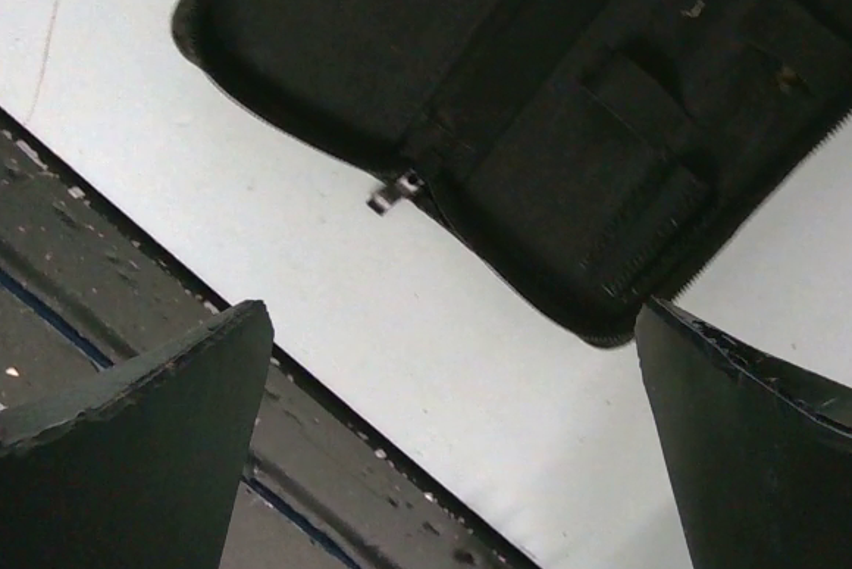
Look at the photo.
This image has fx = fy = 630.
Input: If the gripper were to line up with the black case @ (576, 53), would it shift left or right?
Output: right
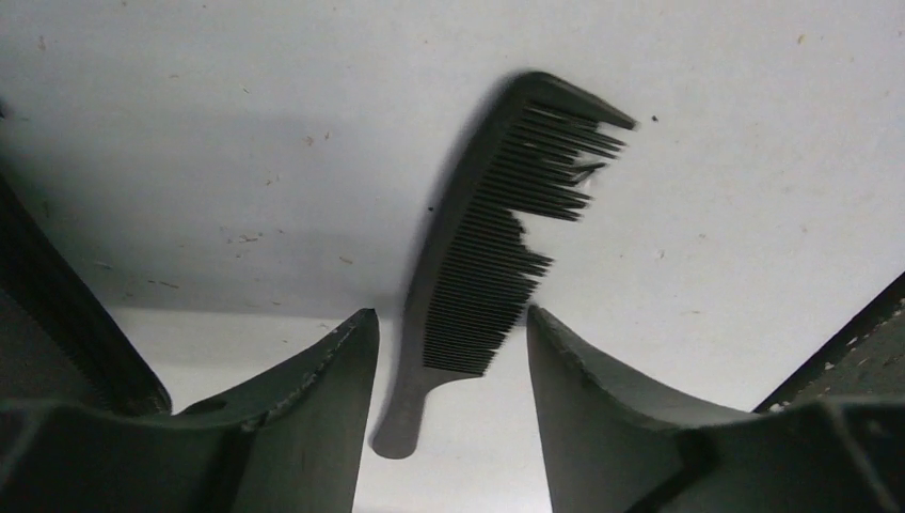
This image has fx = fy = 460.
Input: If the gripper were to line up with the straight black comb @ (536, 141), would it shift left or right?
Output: right
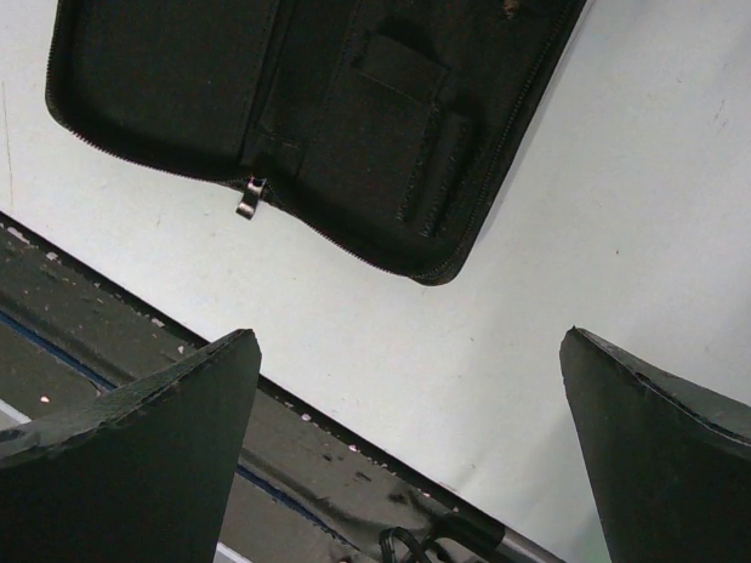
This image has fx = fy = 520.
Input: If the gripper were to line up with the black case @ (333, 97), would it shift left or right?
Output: left
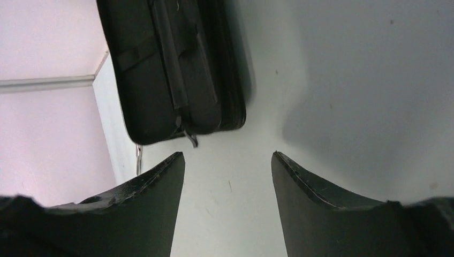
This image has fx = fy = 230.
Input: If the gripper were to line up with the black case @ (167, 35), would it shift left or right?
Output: left
